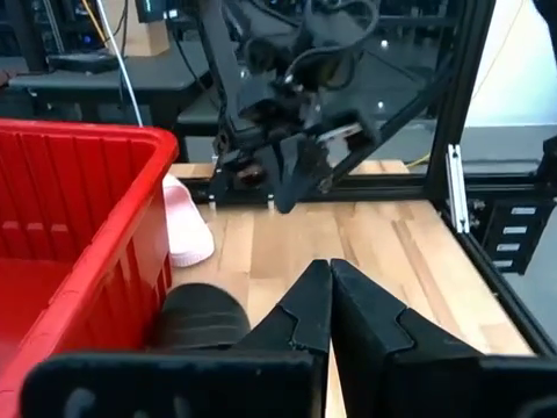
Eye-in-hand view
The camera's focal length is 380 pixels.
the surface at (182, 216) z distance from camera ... 59.1 centimetres
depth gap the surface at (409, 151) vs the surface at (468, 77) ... 238.3 centimetres
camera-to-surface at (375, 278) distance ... 52.7 centimetres
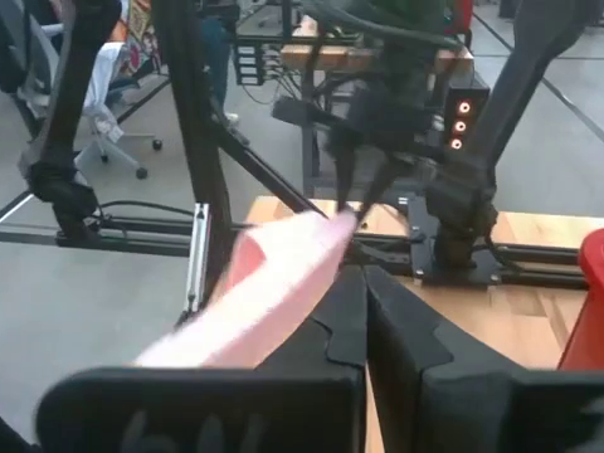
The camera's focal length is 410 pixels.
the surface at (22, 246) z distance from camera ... 208.6 centimetres
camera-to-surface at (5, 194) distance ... 247.3 centimetres
